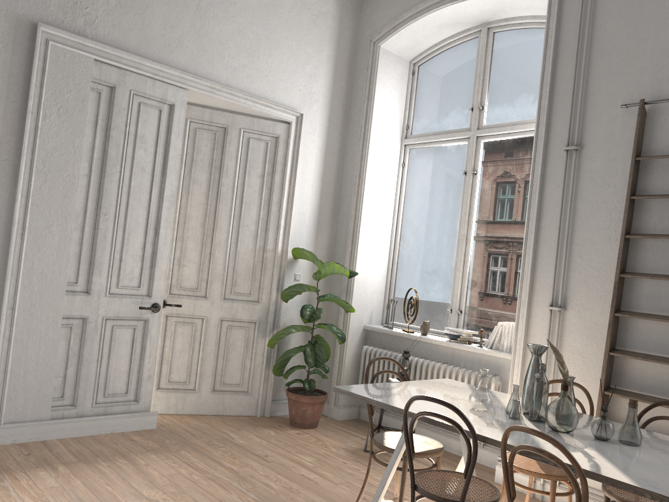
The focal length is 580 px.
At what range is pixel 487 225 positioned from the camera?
526cm

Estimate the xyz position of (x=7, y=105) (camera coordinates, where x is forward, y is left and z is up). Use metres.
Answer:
(3.94, 2.22, 1.02)

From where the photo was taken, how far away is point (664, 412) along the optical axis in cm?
360

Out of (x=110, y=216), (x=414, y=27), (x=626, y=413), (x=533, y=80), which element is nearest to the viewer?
(x=626, y=413)

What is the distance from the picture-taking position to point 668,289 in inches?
144

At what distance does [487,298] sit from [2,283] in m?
3.85

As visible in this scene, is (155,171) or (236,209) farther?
(236,209)

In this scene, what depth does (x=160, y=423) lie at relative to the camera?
16.1 feet

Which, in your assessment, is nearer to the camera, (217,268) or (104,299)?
(104,299)

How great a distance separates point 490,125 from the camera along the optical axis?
532 cm

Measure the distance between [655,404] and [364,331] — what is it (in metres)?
2.95

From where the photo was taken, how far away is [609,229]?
3951 millimetres

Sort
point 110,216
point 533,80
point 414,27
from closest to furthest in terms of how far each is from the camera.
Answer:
point 110,216 < point 533,80 < point 414,27

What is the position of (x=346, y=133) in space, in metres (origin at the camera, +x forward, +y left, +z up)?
(6.03, -0.13, 1.27)

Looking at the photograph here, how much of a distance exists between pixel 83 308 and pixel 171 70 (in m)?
2.00

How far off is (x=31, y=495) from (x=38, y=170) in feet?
7.04

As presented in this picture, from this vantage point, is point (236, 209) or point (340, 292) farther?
point (340, 292)

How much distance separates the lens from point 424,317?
568 centimetres

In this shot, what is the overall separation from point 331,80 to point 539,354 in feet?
12.2

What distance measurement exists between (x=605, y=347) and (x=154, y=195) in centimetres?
354

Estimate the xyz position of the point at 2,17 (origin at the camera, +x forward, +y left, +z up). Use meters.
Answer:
(3.89, 2.23, 1.60)

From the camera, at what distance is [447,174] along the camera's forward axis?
564 cm

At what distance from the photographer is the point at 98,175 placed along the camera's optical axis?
4.41 meters
